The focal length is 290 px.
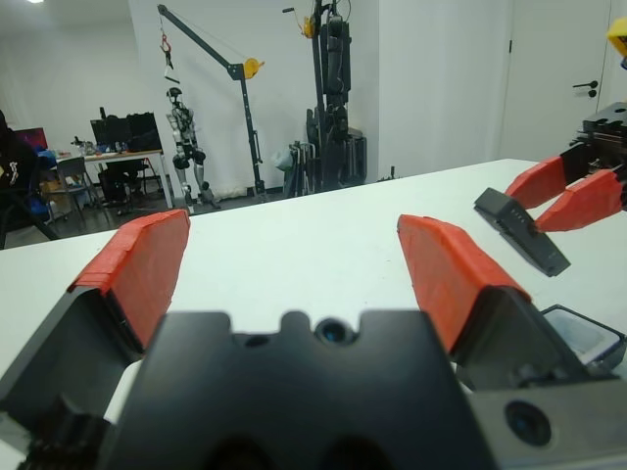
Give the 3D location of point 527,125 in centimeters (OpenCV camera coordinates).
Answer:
(192.7, -100.0, 241.2)

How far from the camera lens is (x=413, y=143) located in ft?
8.623

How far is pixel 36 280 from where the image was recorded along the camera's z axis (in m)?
0.429

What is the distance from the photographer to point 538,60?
2.211 m

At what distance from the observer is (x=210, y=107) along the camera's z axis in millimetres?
2771

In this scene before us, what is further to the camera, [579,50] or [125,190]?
[125,190]

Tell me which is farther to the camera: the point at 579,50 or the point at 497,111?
the point at 497,111

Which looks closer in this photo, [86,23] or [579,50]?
[579,50]

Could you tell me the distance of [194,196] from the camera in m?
2.908

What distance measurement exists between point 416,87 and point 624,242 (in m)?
2.525

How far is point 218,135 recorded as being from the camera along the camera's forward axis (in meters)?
2.880

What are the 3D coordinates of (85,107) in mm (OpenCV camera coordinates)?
(-2151, -1434, 3006)

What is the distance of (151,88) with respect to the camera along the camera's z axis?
2630 millimetres

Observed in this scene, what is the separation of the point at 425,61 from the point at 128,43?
9.165 feet

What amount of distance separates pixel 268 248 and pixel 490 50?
3.084m

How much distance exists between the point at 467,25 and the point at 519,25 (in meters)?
0.394

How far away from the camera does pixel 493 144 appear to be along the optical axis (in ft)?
9.061
